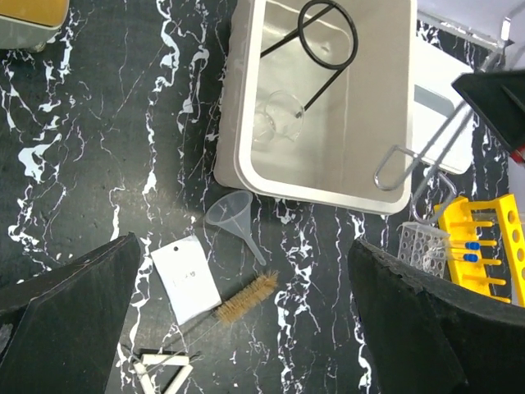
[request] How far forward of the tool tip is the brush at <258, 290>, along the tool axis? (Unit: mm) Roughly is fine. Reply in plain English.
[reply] 120mm in the pointing direction.
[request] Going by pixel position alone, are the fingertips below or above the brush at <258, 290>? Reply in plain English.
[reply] In the picture, the fingertips are above the brush at <258, 290>.
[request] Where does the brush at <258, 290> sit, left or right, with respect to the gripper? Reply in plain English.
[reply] The brush at <258, 290>? right.
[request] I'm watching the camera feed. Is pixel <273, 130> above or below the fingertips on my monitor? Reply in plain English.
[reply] In the image, pixel <273, 130> is above the fingertips.
